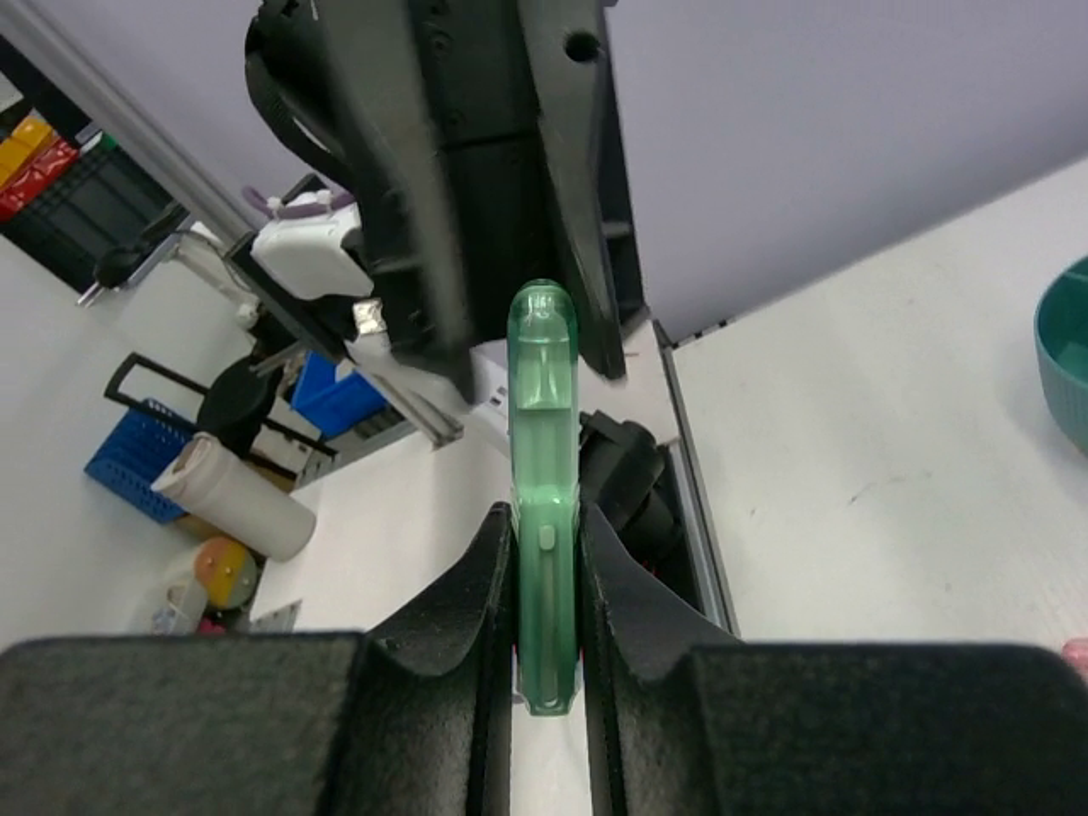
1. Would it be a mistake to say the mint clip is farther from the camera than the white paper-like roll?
yes
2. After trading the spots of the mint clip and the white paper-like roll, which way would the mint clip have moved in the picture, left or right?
left
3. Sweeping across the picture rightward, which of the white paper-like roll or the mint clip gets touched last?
the mint clip
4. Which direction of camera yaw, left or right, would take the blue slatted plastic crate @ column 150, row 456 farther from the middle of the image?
right
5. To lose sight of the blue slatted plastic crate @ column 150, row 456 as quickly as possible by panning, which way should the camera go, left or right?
right
